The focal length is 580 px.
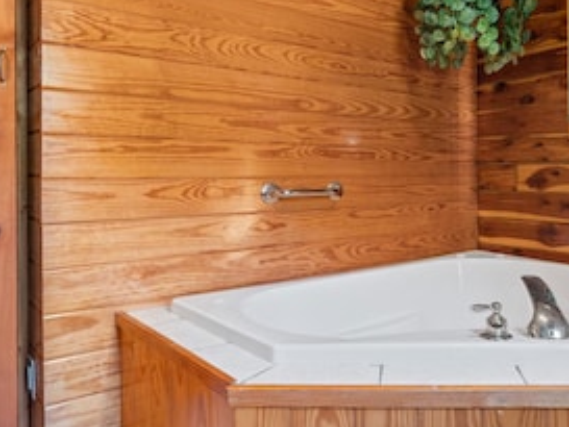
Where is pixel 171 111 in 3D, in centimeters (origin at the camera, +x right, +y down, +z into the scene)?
(-33, -33, 194)

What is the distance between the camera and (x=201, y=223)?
2.00 m

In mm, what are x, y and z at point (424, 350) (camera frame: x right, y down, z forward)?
(297, 287, 1198)

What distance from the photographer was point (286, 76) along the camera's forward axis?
84.6 inches

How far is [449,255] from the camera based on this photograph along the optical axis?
101 inches

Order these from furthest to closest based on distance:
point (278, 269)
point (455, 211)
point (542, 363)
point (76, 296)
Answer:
point (455, 211), point (278, 269), point (76, 296), point (542, 363)

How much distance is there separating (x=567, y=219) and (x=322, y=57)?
1192mm

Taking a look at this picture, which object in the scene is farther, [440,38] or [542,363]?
[440,38]

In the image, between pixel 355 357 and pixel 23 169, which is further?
pixel 23 169

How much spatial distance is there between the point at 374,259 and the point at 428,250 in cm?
31

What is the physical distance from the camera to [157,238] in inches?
75.9

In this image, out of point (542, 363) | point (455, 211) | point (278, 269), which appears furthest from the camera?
point (455, 211)

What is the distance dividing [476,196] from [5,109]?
189 cm

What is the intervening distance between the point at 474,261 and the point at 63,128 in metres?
1.57

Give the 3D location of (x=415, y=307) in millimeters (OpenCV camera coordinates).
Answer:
(537, 375, 2301)

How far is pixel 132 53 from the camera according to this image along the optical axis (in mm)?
1863

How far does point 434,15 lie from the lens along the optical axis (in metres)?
2.15

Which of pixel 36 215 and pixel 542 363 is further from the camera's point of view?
pixel 36 215

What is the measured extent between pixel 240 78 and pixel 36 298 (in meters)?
0.91

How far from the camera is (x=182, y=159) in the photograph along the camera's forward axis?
6.44ft

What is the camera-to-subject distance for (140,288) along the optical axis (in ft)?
6.26

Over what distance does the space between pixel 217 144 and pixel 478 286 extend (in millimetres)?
1185

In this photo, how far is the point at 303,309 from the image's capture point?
204 centimetres
